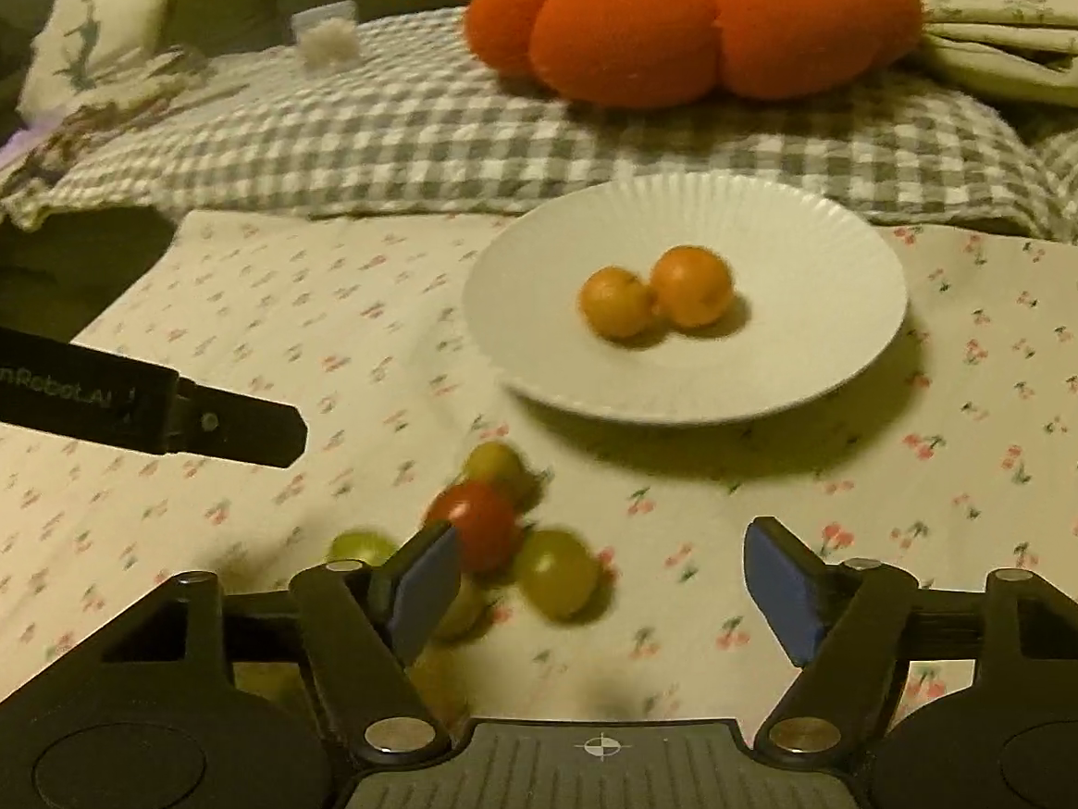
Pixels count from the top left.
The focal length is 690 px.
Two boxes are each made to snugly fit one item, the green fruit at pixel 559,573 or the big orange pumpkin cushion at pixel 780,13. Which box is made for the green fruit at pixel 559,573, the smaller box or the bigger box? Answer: the smaller box
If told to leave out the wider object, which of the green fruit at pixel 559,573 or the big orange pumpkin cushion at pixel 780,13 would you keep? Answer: the green fruit
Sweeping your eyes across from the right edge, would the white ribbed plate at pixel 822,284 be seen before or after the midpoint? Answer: before
